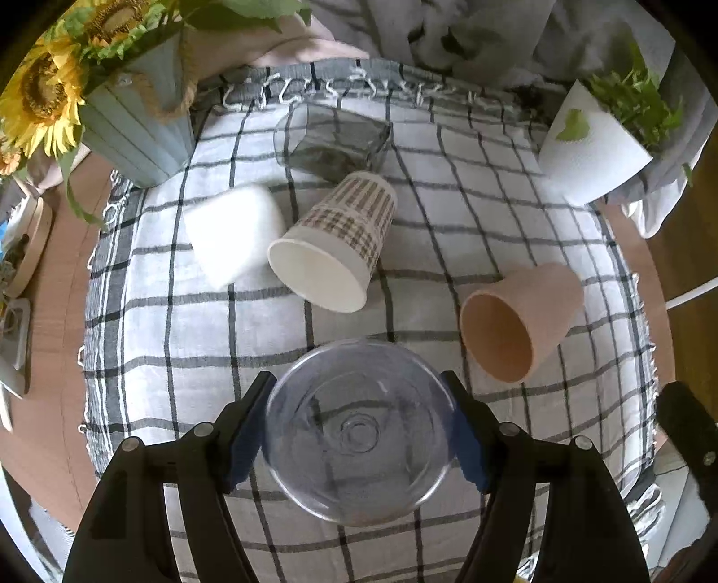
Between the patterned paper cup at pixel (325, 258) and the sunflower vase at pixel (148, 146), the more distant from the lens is the sunflower vase.
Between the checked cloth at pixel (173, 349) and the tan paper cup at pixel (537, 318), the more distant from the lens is the checked cloth.
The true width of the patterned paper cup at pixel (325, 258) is 5.7cm.
